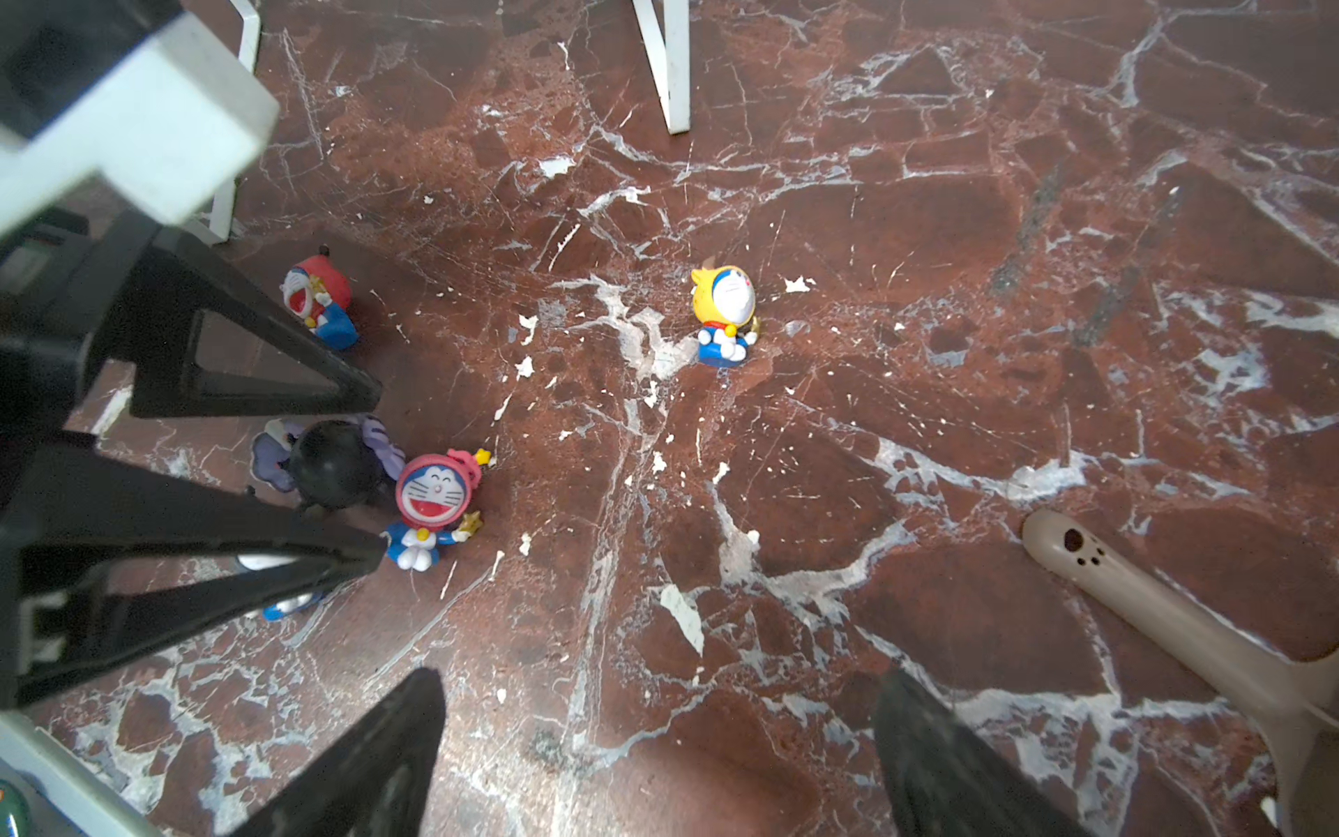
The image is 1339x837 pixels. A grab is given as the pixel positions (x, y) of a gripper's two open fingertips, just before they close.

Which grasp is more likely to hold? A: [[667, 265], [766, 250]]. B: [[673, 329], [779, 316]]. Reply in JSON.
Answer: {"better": "B", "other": "misses"}

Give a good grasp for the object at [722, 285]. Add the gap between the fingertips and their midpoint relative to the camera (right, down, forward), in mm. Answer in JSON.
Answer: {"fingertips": [[674, 335], [780, 327]], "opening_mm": 51, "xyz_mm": [36, -40, 226]}

